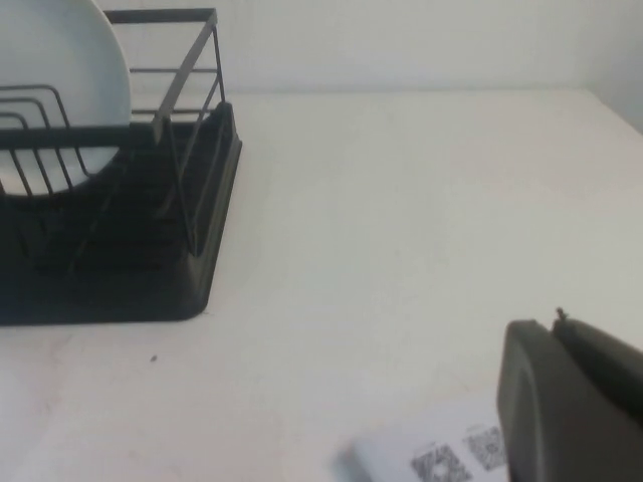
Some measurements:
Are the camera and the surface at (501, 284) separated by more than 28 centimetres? yes
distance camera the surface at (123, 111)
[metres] 0.436 metres
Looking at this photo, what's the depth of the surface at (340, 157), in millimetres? 600 millimetres
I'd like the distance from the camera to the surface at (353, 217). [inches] 19.5 inches
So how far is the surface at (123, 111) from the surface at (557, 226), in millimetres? 337 millimetres
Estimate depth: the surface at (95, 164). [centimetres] 45.9 centimetres
